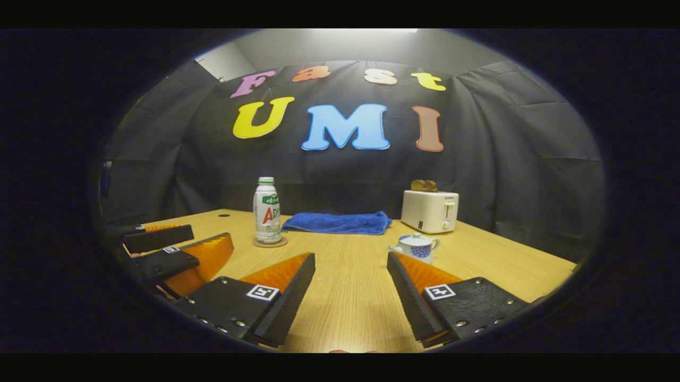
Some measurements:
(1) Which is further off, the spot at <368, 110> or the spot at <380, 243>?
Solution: the spot at <368, 110>
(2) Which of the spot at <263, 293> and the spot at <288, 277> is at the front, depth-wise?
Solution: the spot at <263, 293>
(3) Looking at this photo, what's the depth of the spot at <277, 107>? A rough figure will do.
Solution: 595 mm
